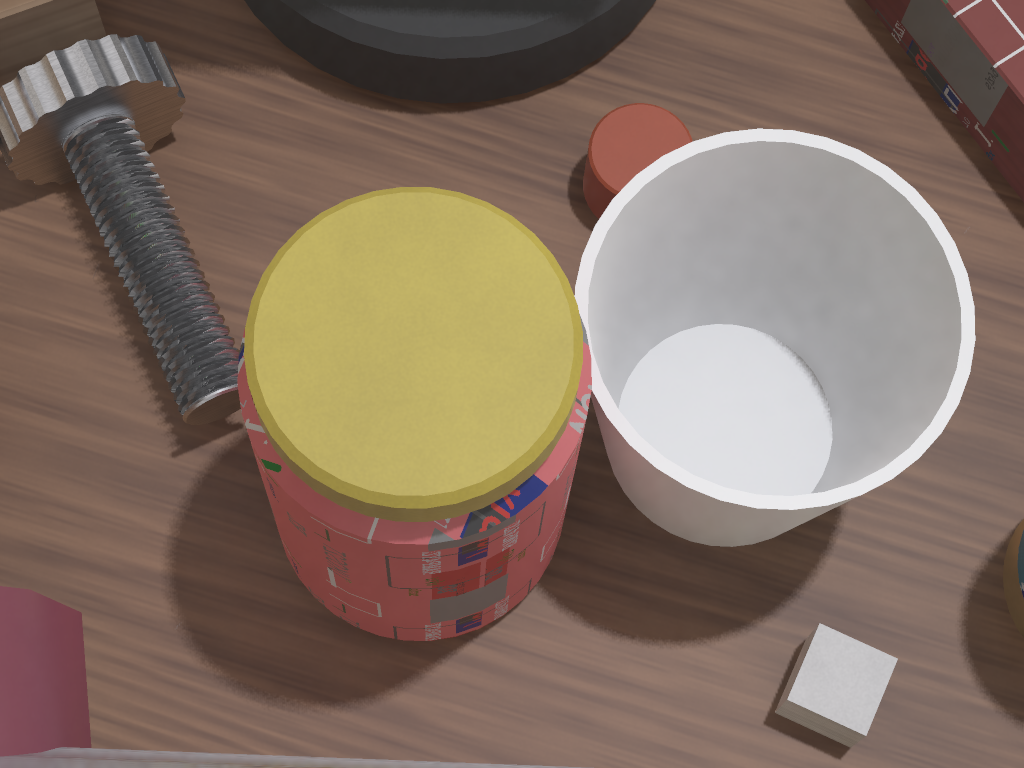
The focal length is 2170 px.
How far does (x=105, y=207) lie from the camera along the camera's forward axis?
1.762ft

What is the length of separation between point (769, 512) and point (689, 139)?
0.129 meters

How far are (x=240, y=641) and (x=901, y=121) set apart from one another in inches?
8.81

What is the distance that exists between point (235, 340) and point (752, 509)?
0.163m

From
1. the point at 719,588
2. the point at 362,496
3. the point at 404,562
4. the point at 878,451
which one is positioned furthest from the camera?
the point at 719,588

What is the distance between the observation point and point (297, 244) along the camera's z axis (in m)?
0.429

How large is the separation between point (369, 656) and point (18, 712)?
19.1cm

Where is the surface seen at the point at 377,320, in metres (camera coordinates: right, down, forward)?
(-0.026, -0.012, 0.425)

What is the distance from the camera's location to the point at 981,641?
543 millimetres

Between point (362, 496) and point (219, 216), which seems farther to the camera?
point (219, 216)

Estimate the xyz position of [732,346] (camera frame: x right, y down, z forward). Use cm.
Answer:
(5.7, -1.0, 56.0)

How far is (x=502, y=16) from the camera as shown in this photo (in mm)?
551

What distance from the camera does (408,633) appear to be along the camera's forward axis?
1.717 feet

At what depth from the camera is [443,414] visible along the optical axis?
42.0 cm

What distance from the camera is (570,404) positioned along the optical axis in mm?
423

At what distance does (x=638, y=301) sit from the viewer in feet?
1.725

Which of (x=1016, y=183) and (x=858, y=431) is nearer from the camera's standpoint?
(x=858, y=431)

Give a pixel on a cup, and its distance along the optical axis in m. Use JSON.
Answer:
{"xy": [769, 332], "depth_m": 0.560}

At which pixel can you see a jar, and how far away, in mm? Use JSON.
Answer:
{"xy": [416, 408], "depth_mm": 420}
